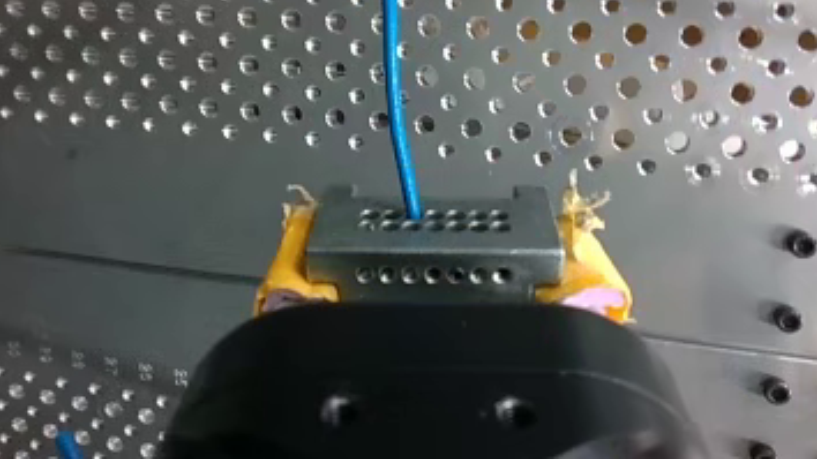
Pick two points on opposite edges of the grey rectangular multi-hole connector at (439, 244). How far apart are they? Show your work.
Physical size ≈ 4.2 cm
Edges: (310, 244), (559, 244)
Size in pixels = 559 − 310 = 249 px
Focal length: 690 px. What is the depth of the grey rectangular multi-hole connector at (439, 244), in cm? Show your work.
Distance from the camera = focal length × physical size / size in pixels = 690 × 4.2 / 249 = 11.6 cm
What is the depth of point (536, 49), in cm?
27.1
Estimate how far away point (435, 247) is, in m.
0.114
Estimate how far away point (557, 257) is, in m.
0.113
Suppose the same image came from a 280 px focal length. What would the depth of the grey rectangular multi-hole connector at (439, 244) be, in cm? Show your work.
Distance from the camera = focal length × physical size / size in pixels = 280 × 4.2 / 249 = 4.7 cm
